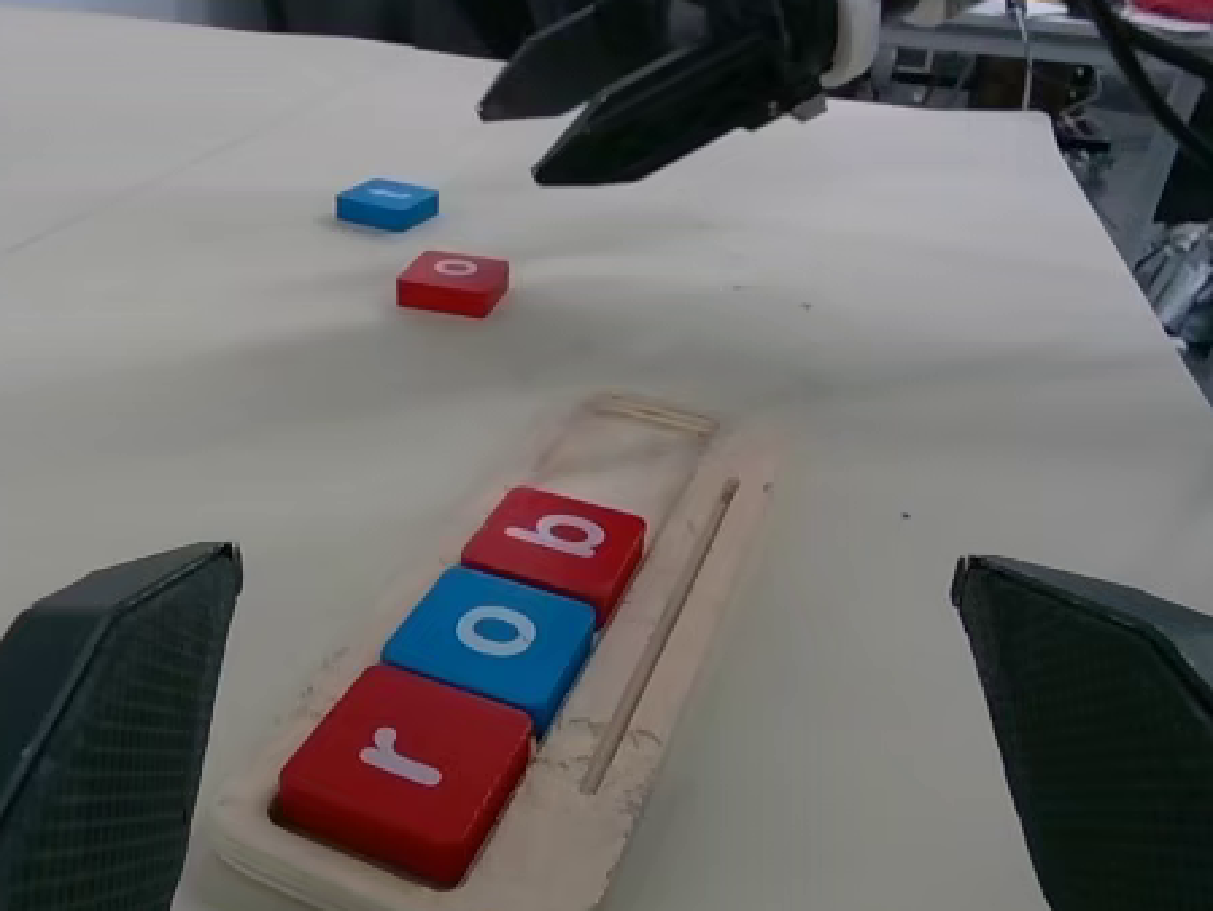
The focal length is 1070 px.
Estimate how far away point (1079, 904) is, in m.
0.08
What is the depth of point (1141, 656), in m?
0.07
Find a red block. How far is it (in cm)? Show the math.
Position in the image: (408, 769)
Endpoints: (311, 733), (502, 807)
Apparent span = sqrt((502 - 311)^2 + (807 - 733)^2) = 205 px
Real span ≈ 2.9 cm
Depth = focal length * real span / apparent span = 1070 * 2.9 / 205 = 15.1 cm
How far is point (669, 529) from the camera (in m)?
0.22
